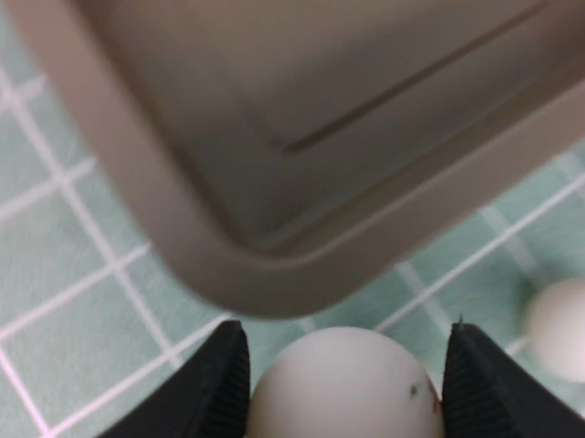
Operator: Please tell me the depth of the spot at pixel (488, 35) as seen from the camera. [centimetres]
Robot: ~26.3 centimetres
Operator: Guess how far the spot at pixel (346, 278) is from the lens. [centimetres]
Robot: ~13.6 centimetres
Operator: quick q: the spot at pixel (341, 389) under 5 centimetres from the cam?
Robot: no
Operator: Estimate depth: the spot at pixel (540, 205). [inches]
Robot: ~9.7 inches
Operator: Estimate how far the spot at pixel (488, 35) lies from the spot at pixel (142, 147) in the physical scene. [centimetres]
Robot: ~19.1 centimetres
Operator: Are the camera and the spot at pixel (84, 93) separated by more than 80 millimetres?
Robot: yes
